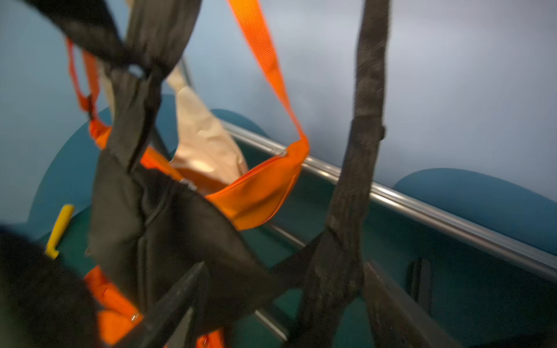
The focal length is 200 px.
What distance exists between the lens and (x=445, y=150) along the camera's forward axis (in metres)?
0.415

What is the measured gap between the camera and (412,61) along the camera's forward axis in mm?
370

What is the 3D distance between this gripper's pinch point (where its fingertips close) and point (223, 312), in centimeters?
7.5

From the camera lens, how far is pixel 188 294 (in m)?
0.070

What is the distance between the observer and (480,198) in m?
0.424

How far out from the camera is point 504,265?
467 mm

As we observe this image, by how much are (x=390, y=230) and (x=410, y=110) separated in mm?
301

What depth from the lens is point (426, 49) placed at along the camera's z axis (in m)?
0.351

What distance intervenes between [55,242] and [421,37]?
94.3 cm

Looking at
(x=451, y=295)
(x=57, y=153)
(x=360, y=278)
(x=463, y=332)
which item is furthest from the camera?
(x=57, y=153)

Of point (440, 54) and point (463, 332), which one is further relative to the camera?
point (463, 332)

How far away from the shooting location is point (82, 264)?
0.472 meters

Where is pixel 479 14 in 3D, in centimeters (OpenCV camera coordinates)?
(30.9, -21.8, 29.7)

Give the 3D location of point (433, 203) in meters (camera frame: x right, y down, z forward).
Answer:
(0.391, 0.085, 0.487)

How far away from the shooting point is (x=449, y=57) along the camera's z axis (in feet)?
1.114

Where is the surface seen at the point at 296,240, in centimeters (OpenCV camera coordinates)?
(4.8, 17.3, 48.8)

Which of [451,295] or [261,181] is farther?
[451,295]

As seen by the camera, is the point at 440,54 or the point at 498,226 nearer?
the point at 440,54

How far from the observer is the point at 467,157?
399mm

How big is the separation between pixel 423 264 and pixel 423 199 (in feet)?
0.476

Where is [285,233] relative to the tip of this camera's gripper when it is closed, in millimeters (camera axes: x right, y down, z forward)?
(14, 110, 408)

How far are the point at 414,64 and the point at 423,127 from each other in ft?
0.404

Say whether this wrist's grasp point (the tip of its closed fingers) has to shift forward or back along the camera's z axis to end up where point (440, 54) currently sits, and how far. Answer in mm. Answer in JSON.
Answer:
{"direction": "forward", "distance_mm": 250}

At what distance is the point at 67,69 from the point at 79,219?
0.383 metres

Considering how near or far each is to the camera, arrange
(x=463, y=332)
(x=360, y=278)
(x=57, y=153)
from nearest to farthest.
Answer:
1. (x=360, y=278)
2. (x=463, y=332)
3. (x=57, y=153)

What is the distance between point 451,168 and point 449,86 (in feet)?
0.556

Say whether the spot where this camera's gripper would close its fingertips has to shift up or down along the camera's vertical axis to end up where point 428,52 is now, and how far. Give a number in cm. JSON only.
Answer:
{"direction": "up", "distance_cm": 24.4}
